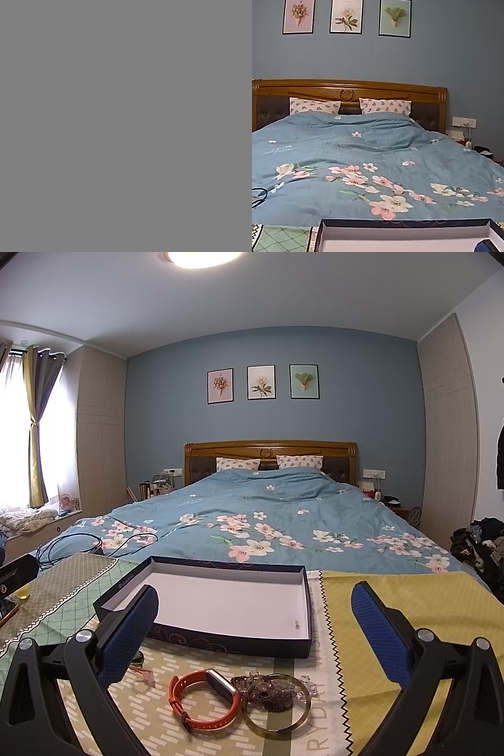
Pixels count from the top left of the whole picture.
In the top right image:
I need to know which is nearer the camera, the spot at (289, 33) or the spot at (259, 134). the spot at (259, 134)
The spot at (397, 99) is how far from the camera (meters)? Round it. roughly 2.4 m
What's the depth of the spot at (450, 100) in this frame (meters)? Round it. roughly 2.6 m
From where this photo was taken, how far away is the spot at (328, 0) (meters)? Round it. roughly 2.4 m
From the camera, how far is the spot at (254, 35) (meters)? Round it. roughly 2.3 m
